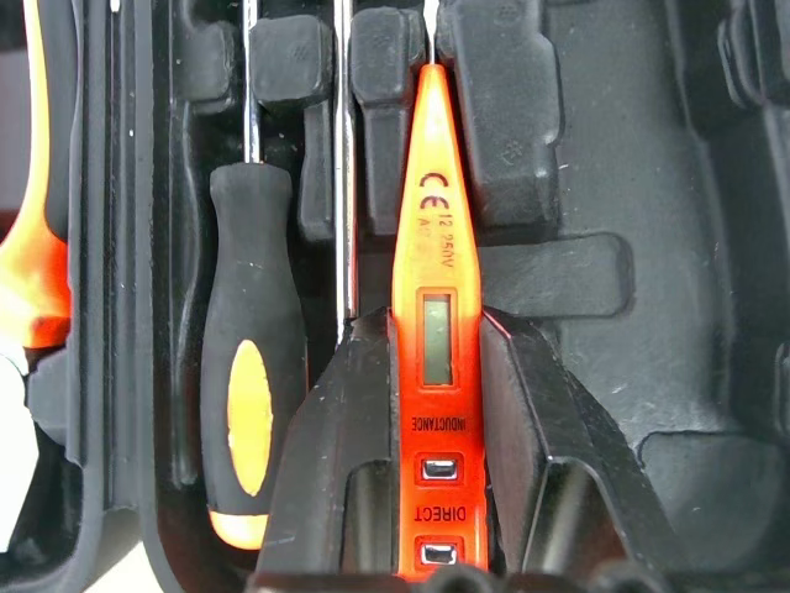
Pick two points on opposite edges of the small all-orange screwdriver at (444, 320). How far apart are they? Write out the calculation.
True size ≈ 1.6 cm
Edge pixels: (393, 322), (479, 320)
Size in pixels = √((479 - 393)² + (322 - 320)²) = 86 px
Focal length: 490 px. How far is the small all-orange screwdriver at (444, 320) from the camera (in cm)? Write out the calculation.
Depth = focal length × true size / size in pixels = 490 × 1.6 / 86 = 9.1 cm
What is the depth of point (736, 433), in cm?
10.3
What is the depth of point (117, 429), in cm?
10.5
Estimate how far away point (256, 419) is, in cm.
10.3
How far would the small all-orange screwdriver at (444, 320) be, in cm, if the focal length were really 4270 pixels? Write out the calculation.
Depth = focal length × true size / size in pixels = 4270 × 1.6 / 86 = 79.4 cm
